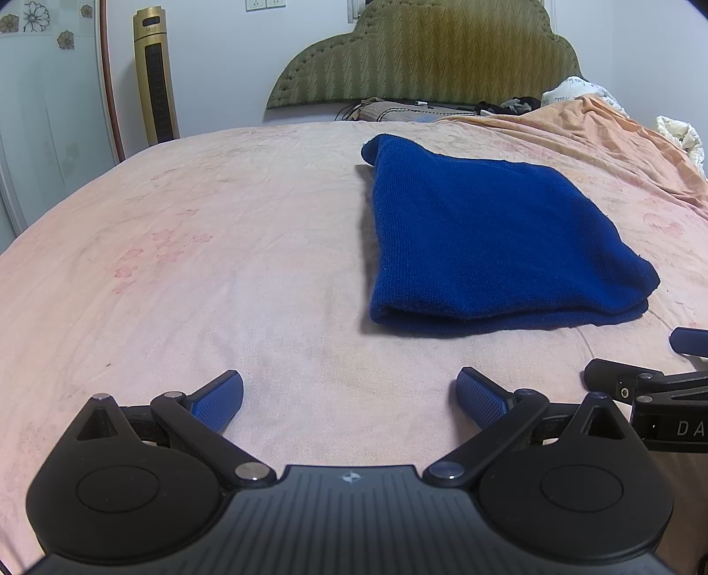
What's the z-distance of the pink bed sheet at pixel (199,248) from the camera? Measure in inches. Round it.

10 in.

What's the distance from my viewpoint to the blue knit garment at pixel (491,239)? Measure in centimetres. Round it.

20 cm.

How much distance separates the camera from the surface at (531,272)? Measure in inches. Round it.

The surface at (531,272) sits about 7 in away.

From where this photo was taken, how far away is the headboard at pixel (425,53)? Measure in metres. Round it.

1.19 m, roughly.

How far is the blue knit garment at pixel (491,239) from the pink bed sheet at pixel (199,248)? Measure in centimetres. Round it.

roughly 21 cm

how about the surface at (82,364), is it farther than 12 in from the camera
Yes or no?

no

